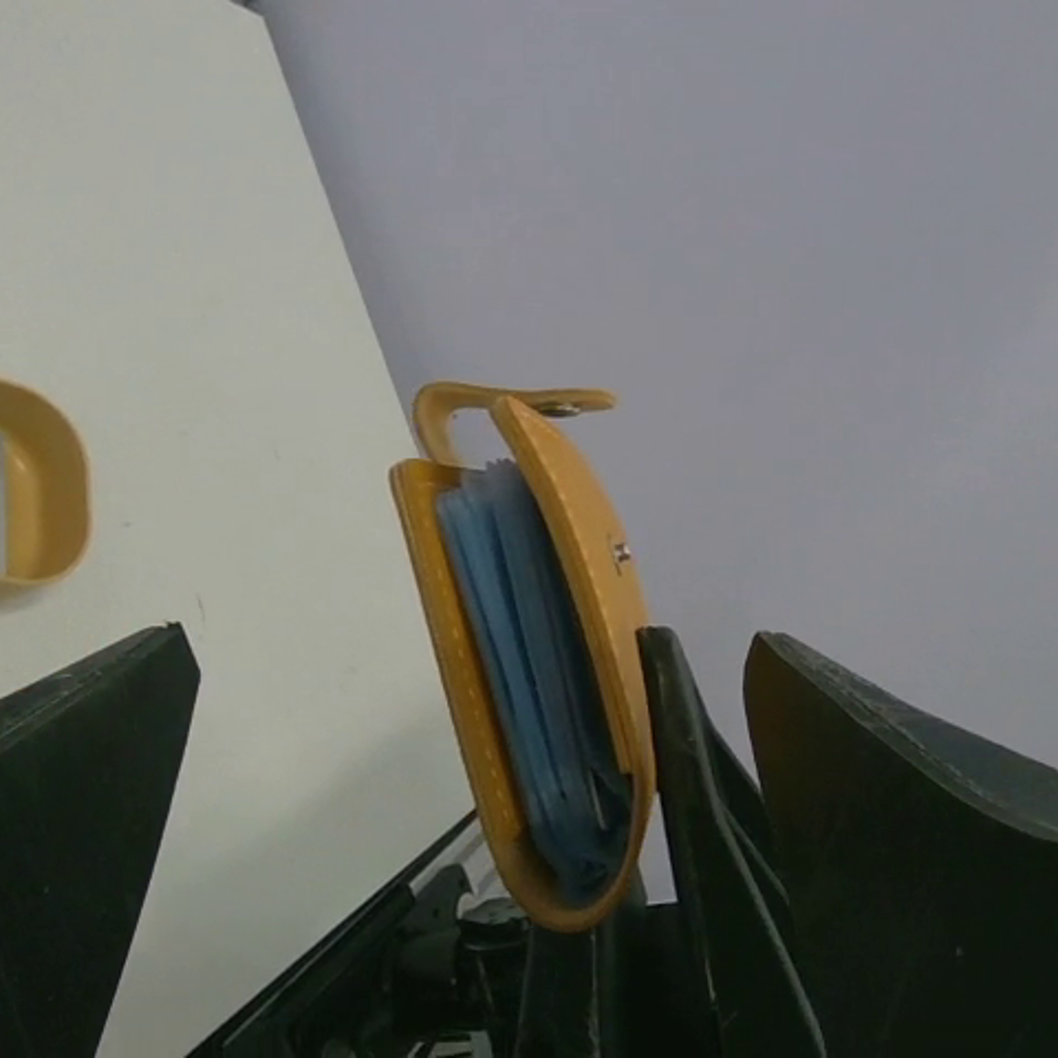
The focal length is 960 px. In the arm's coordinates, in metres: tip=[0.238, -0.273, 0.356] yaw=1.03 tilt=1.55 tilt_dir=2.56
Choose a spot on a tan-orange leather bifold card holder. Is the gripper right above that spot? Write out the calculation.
Tan-orange leather bifold card holder: pixel (519, 549)
Where the gripper would land: (472, 645)
Error right in the image: about -0.010 m, ignoring height (the point only appears right of the landing spot because of the viewpoint)
Error up in the image: about 0.007 m
Image right, in the arm's axes = (cos(yaw), sin(yaw)) = (cos(1.03), sin(1.03)) = (0.515, 0.857)
Image up, in the arm's axes = (-sin(yaw), cos(yaw)) = (-0.857, 0.515)
Move = error right * image right + error up * image up = -0.010 * (0.515, 0.857) + 0.007 * (-0.857, 0.515) = (-0.011, -0.005) m
New position = tip + move = (0.238, -0.273) + (-0.011, -0.005) = (0.227, -0.278) m
Distance to move = sqrt((-0.011)^2 + (-0.005)^2) = 0.012 m
Lined up (within 0.02 m)? 0.012 < 0.02, so yes
